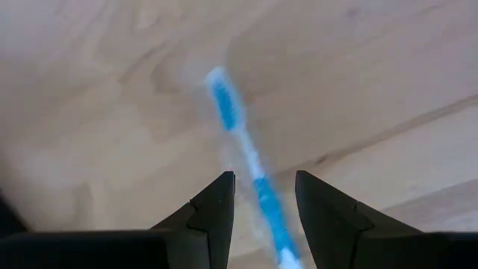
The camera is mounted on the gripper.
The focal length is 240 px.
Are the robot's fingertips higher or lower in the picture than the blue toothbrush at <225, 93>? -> Lower
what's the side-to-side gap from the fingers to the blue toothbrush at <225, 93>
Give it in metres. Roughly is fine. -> Left 0.02 metres
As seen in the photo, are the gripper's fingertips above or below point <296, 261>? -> Above
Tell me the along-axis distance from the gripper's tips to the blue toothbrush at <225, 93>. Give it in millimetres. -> About 42 millimetres
